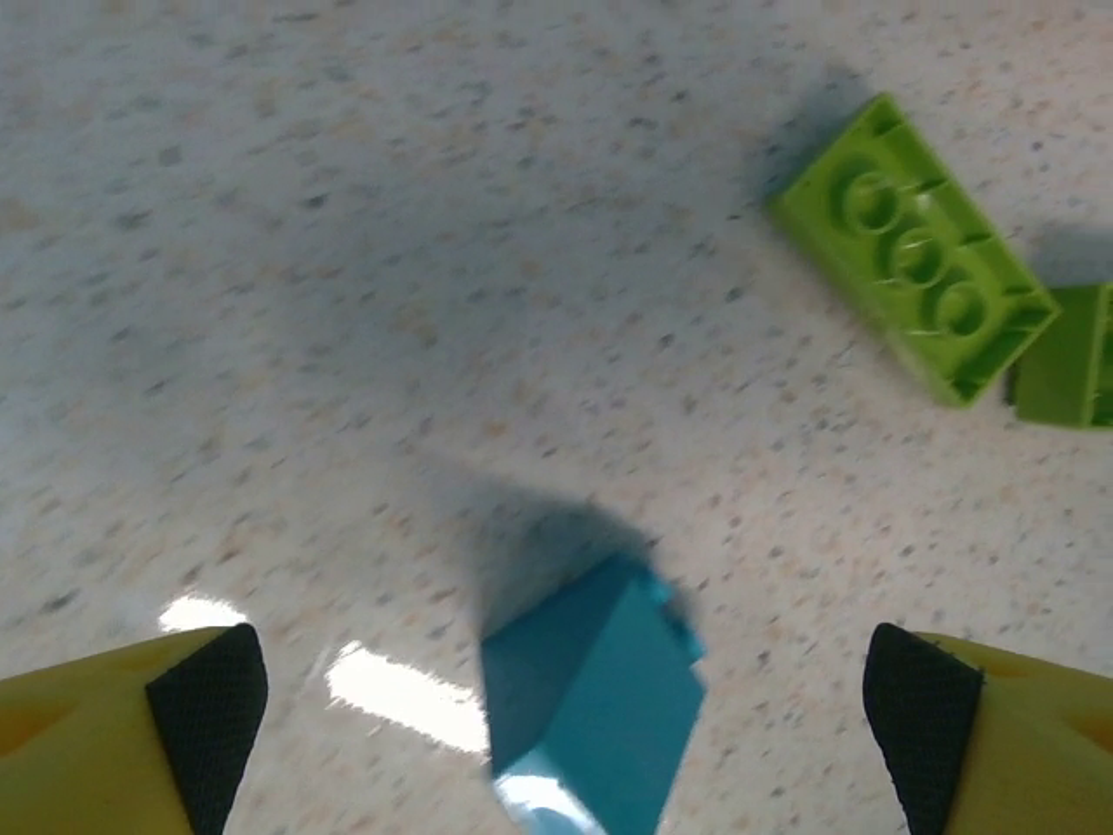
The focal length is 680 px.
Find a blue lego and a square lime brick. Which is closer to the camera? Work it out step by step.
Blue lego: at (593, 686), depth ~ 12.0 cm
Square lime brick: at (887, 221), depth ~ 14.3 cm
Depths: 12.0 < 14.3
Closer to the camera: blue lego
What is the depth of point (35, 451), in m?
0.135
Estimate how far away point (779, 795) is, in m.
0.168
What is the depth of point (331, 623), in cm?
14.7
